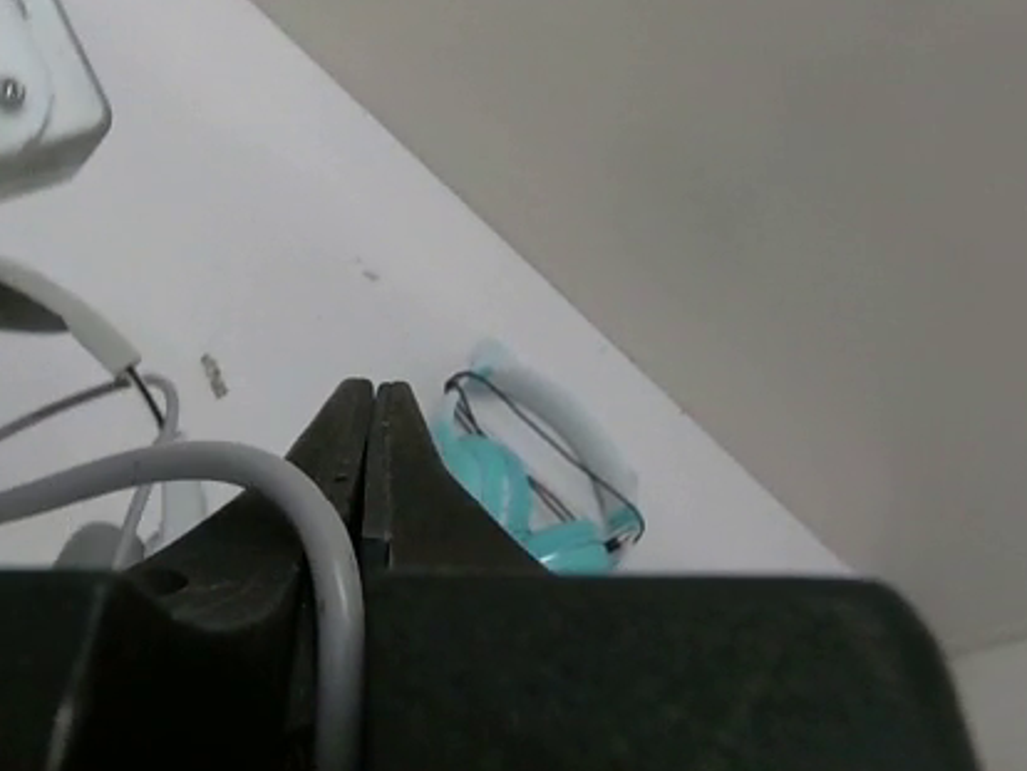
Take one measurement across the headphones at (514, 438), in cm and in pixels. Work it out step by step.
Physical size ~ 17.3 cm
Endpoints: (454, 378), (622, 546)
Size in pixels = sqrt((622 - 454)**2 + (546 - 378)**2) = 238 px
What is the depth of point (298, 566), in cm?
7.9
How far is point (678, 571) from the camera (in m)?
0.76
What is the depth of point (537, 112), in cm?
77.5
